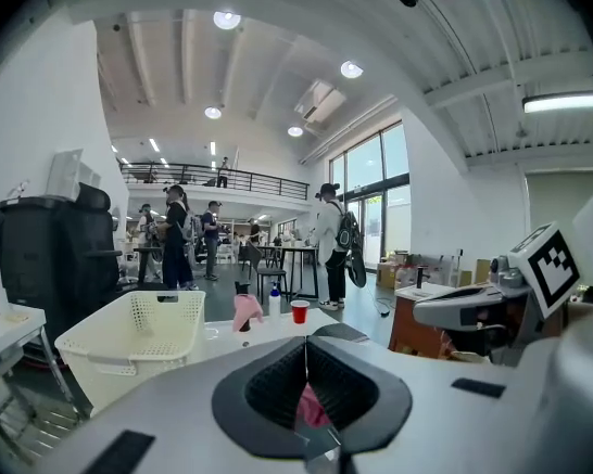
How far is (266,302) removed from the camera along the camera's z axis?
202.7cm

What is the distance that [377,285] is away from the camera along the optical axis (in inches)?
122.42

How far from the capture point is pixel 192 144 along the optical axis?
560.2 cm

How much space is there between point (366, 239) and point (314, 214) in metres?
2.554

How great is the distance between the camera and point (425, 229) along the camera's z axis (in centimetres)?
295.5

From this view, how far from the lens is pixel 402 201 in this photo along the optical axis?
3.818m

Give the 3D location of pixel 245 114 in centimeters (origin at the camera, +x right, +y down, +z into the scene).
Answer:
(-194.4, -477.3, 551.1)

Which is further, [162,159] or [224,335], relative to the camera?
[162,159]

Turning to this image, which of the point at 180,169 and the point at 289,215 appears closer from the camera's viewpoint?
the point at 180,169

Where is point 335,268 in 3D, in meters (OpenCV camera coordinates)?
(0.457, 0.371, 1.882)

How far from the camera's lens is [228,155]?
20.794ft

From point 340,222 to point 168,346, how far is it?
1761 millimetres

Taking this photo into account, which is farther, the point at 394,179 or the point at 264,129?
the point at 264,129

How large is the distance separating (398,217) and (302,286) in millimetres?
3142

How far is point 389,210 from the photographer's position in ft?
13.663

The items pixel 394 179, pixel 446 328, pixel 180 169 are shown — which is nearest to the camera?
pixel 446 328

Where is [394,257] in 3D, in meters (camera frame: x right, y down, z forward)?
(2.190, 0.429, 3.297)

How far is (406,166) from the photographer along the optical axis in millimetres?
3620

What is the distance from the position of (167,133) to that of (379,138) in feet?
24.749

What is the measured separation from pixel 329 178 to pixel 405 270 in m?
4.679

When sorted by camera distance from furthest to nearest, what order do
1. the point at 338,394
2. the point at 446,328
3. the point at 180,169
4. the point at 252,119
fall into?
the point at 252,119
the point at 180,169
the point at 446,328
the point at 338,394

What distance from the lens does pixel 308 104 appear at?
4.126 m

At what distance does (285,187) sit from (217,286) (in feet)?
17.003
